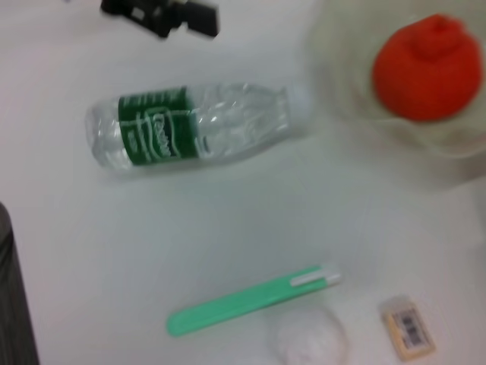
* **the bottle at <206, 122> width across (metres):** 0.057
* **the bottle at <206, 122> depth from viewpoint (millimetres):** 356
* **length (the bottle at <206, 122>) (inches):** 7.3
